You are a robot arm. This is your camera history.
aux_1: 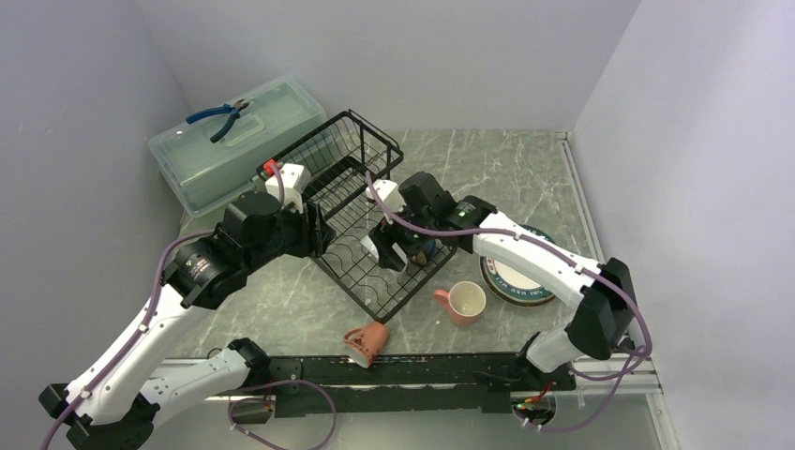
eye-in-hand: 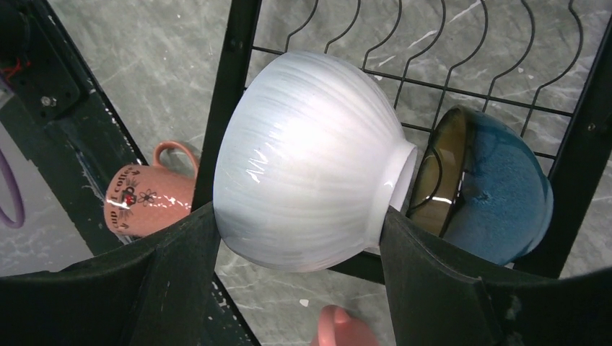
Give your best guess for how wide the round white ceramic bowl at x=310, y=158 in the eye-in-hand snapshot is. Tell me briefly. About 0.083 metres.
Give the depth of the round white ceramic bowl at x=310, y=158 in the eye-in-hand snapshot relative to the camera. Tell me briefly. It's about 0.121 metres away.
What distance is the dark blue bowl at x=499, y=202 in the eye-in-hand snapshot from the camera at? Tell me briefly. Roughly 0.169 metres from the viewpoint.
